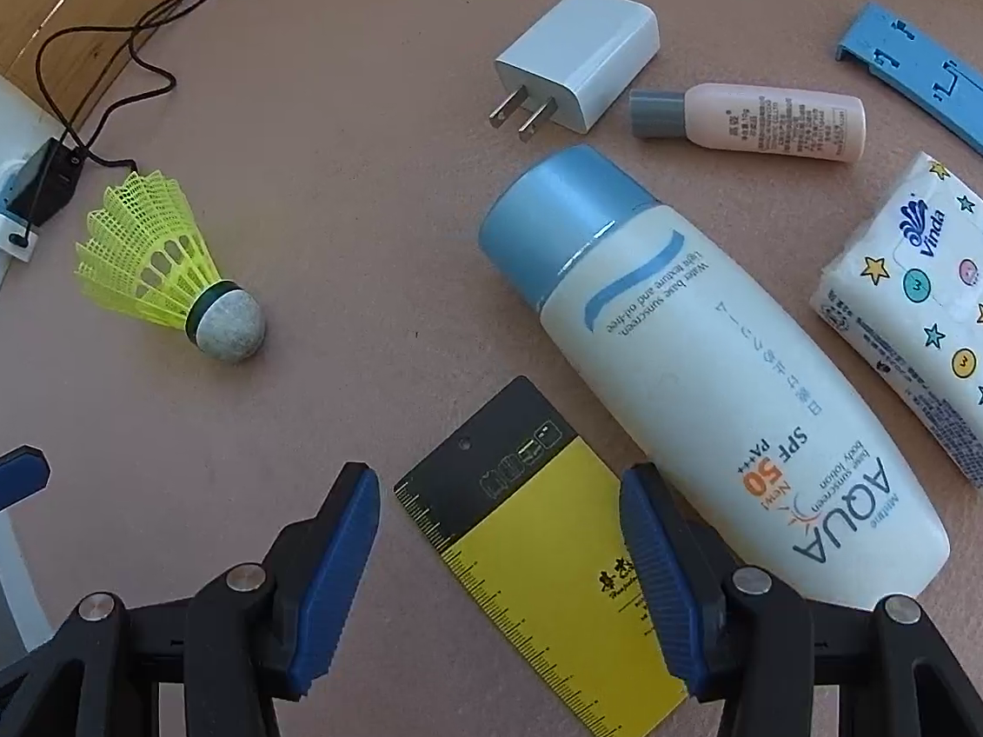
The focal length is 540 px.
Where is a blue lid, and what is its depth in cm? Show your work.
Pixel: (574, 194)
Edge pixels: (500, 271), (615, 164)
Span in the image = sqrt((615 - 500)**2 + (271 - 164)**2) = 157 px
Actual span ~ 4.0 cm
Distance from the camera = focal length * actual span / span in the image = 540 * 4.0 / 157 = 13.8 cm
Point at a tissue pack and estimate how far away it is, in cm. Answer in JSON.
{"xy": [936, 292], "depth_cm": 9.1}
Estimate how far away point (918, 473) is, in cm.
10.3
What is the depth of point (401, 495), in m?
0.146
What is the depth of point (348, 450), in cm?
15.7
